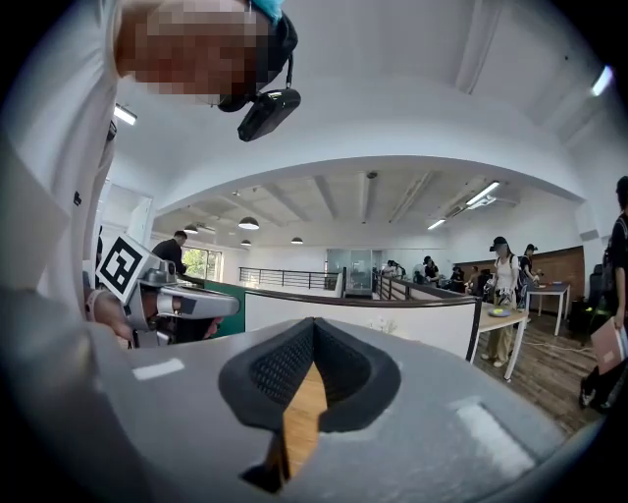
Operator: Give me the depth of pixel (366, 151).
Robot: 108.8 cm
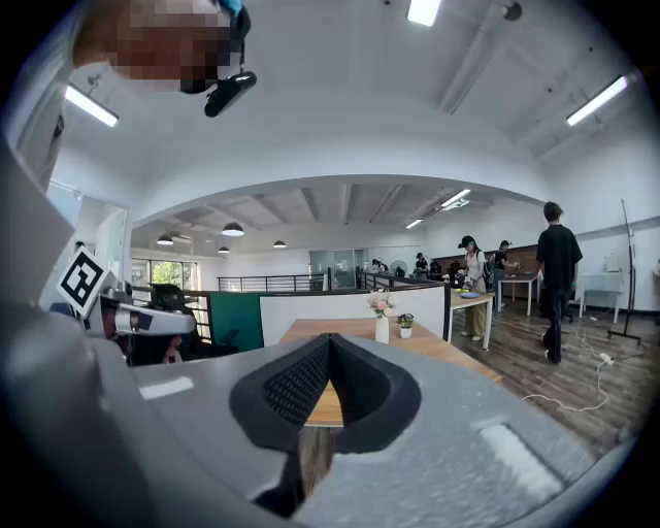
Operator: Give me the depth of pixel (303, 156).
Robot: 147.1 cm
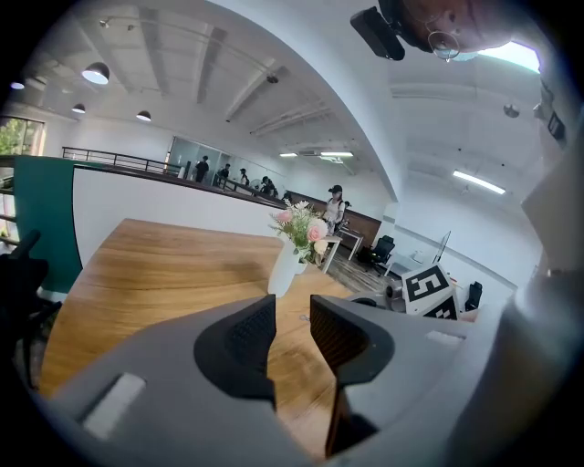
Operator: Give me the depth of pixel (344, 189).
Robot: 482.9 cm
